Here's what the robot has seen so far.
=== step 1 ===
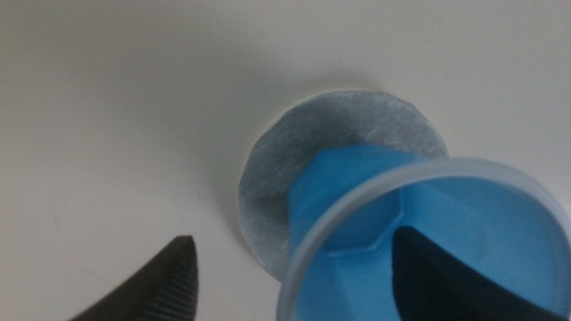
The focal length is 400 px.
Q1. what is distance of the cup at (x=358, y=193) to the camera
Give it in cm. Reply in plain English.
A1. I'd say 15.9 centimetres.

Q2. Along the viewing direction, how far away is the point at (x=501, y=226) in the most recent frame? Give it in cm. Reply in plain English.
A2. Around 17.5 centimetres.

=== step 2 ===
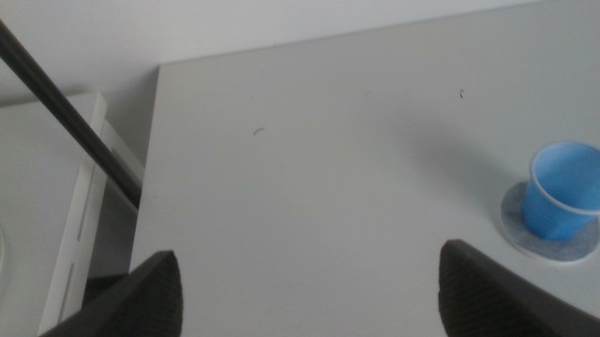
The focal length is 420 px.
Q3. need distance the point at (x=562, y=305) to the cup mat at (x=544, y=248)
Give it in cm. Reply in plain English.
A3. approx 36.9 centimetres

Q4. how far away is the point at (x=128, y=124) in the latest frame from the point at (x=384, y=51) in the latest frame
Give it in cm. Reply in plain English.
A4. Roughly 44.5 centimetres.

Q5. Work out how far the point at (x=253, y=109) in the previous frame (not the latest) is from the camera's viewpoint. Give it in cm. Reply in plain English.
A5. Somewhere near 15.5 centimetres.

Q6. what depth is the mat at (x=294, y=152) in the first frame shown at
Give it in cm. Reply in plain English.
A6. Approximately 15.5 centimetres.

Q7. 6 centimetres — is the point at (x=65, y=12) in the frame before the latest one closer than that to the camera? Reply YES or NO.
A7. NO

